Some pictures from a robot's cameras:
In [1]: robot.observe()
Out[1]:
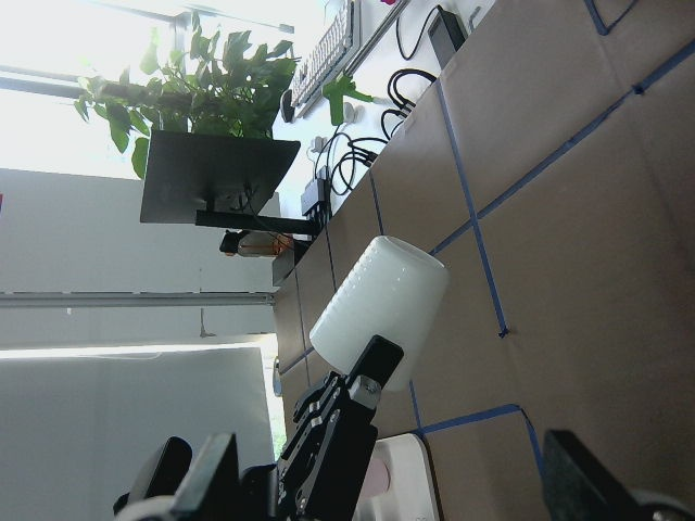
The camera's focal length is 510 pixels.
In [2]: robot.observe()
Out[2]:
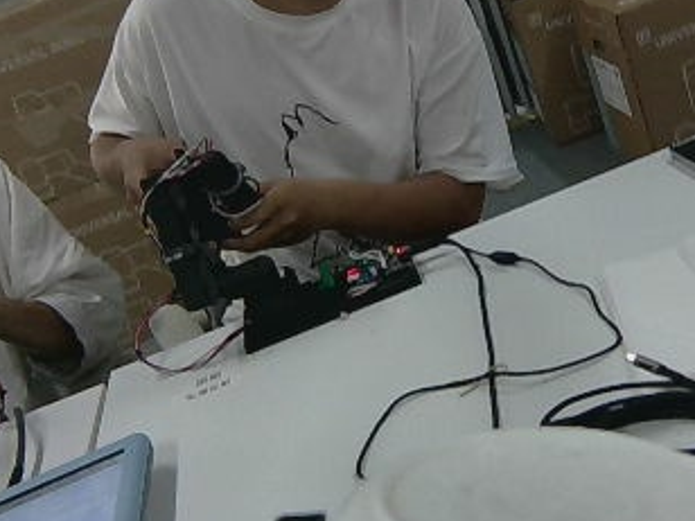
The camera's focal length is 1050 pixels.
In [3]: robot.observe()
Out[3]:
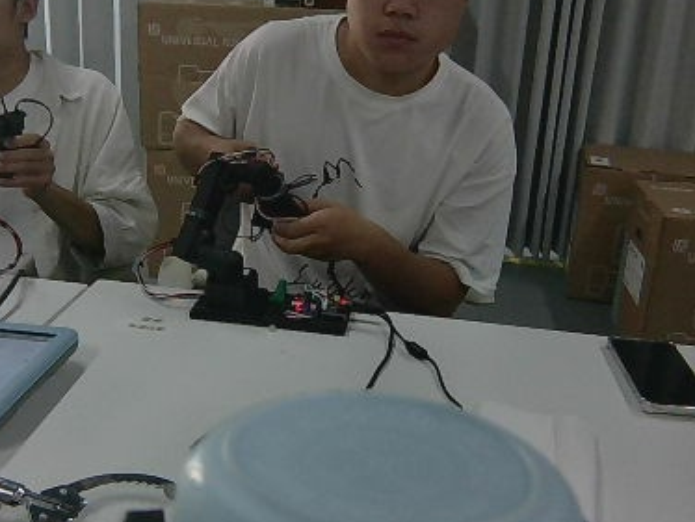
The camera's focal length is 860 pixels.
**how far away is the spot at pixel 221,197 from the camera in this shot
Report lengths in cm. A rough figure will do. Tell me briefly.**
I'd say 113 cm.

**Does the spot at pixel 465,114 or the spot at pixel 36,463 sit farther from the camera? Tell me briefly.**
The spot at pixel 465,114 is further.

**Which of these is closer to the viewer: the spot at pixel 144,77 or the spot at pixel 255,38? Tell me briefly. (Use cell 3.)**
That's the spot at pixel 255,38.

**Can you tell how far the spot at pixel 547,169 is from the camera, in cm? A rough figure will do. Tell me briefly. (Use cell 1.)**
Maybe 56 cm.

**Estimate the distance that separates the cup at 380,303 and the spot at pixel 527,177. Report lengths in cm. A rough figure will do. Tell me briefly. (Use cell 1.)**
That's roughly 35 cm.

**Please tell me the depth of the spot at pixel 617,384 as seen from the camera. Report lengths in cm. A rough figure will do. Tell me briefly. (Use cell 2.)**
The spot at pixel 617,384 sits about 84 cm away.

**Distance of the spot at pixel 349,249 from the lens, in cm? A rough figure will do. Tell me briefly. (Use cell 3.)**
132 cm, roughly.

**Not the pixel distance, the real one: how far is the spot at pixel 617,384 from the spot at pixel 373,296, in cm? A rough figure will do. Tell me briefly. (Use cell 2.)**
They're about 35 cm apart.

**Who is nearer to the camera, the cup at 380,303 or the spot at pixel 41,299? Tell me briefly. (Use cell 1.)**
The cup at 380,303.

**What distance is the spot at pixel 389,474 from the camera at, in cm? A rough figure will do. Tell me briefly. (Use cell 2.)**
About 14 cm.

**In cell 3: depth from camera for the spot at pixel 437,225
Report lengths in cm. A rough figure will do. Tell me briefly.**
I'd estimate 143 cm.

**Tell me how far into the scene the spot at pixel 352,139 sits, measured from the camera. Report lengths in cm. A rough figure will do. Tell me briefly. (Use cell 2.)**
Estimated at 143 cm.

